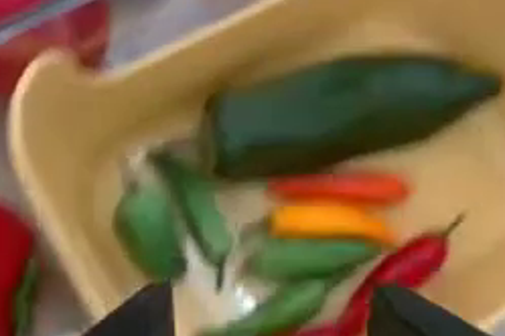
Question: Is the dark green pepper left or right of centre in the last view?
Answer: right

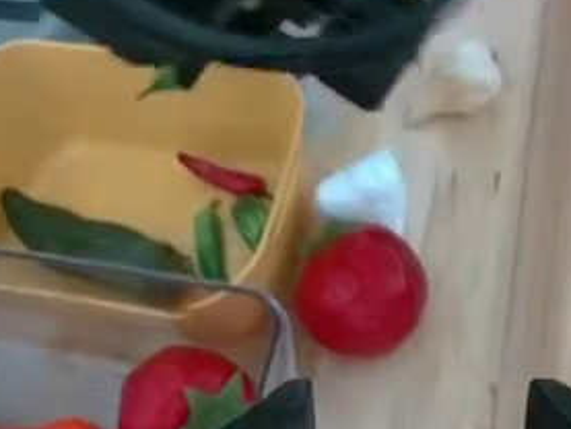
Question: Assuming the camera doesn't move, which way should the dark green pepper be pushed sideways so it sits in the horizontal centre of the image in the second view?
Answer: right

